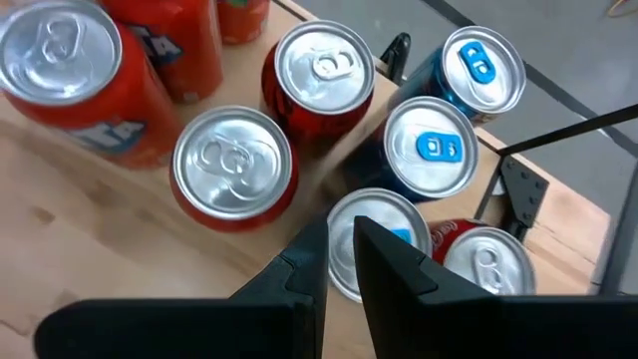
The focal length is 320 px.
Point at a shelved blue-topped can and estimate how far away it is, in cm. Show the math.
Location: (471, 74)
Edge pixels: (430, 55), (492, 118)
Apparent size = sqrt((492 - 430)^2 + (118 - 55)^2) = 88 px
Actual size: about 4.8 cm
Distance = focal length * actual size / apparent size = 320 * 4.8 / 88 = 17.5 cm
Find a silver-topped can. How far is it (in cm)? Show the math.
Location: (233, 168)
Edge pixels: (170, 168), (296, 168)
Apparent size = 296 - 170 = 126 px
Actual size: about 5.6 cm
Distance = focal length * actual size / apparent size = 320 * 5.6 / 126 = 14.2 cm
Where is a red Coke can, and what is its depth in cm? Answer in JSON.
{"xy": [479, 250], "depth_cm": 16.5}
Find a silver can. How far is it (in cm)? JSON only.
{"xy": [377, 203], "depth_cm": 14.8}
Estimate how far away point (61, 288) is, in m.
0.268
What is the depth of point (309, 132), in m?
0.175
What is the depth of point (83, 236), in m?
0.278
